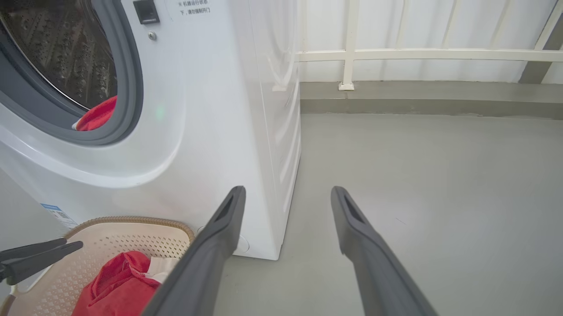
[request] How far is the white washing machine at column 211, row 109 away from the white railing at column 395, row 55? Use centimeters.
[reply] 101.7 centimetres
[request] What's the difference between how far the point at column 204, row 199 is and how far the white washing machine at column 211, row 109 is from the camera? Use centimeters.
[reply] 10.9 centimetres
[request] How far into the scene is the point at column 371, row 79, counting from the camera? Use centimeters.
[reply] 112.0 centimetres
